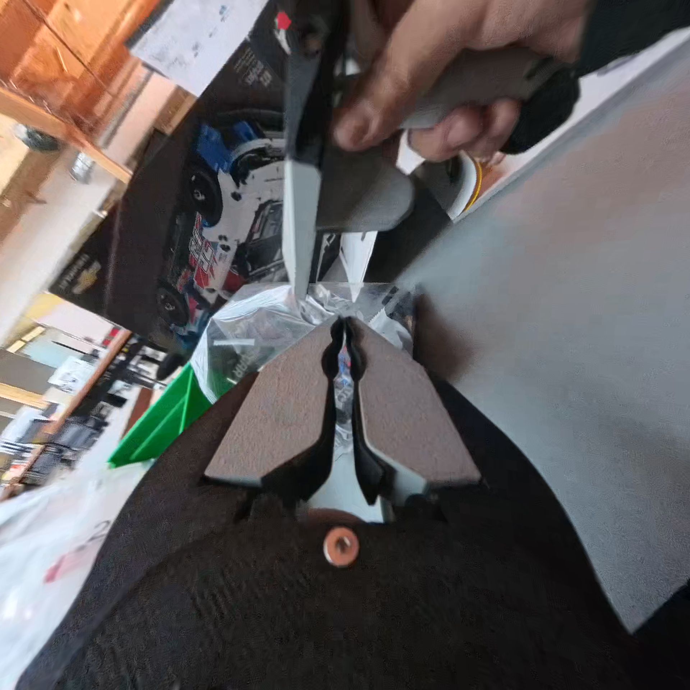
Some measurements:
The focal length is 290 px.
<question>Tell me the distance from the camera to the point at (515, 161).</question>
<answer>Approximately 11.4 inches.</answer>
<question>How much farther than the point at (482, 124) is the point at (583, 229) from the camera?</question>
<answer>The point at (583, 229) sits 2.9 inches further back.</answer>
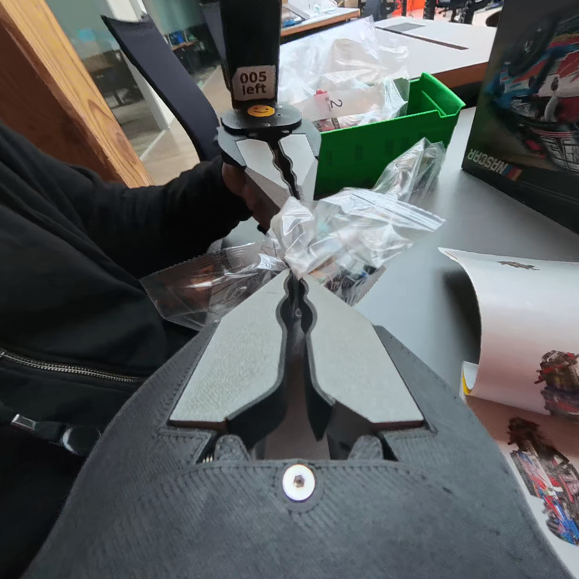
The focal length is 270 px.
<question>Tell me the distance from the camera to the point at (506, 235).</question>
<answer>Approximately 12.9 inches.</answer>
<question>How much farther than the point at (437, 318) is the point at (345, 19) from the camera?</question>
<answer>The point at (345, 19) sits 76.3 inches further back.</answer>
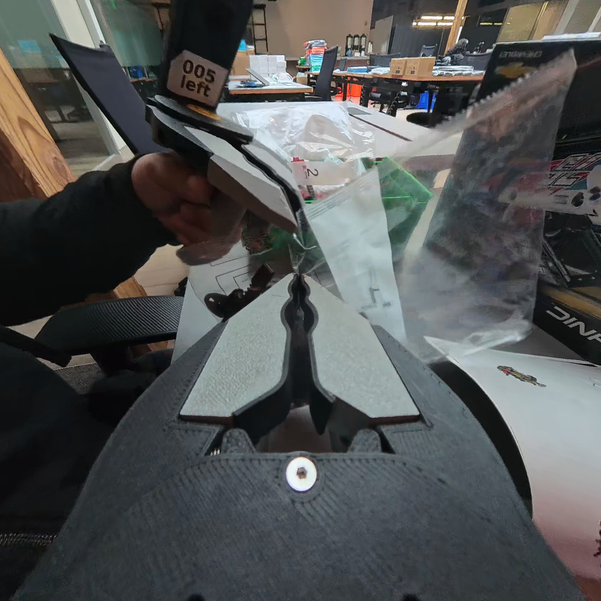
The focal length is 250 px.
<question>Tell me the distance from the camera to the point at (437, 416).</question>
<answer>Approximately 2.5 inches.</answer>
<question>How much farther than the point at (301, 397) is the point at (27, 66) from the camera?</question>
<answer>The point at (27, 66) sits 103.2 inches further back.</answer>
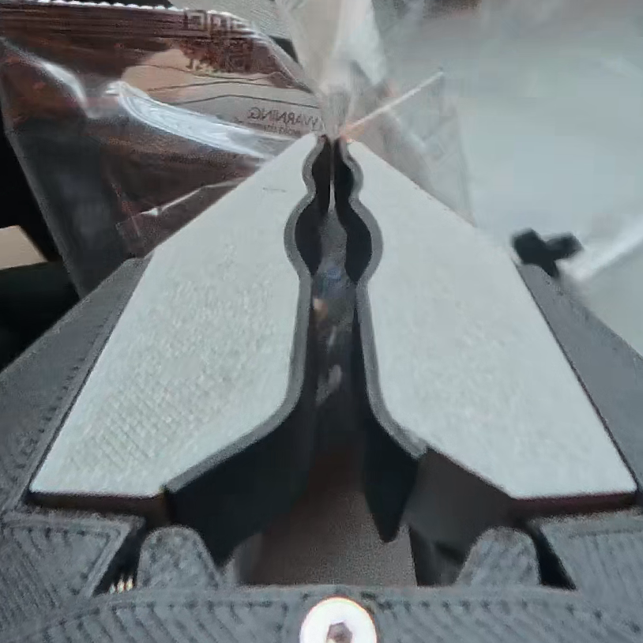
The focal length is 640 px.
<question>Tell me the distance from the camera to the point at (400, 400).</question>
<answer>Approximately 3.0 inches.</answer>
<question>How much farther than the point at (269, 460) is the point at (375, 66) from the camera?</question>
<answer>The point at (375, 66) sits 2.3 inches further back.</answer>
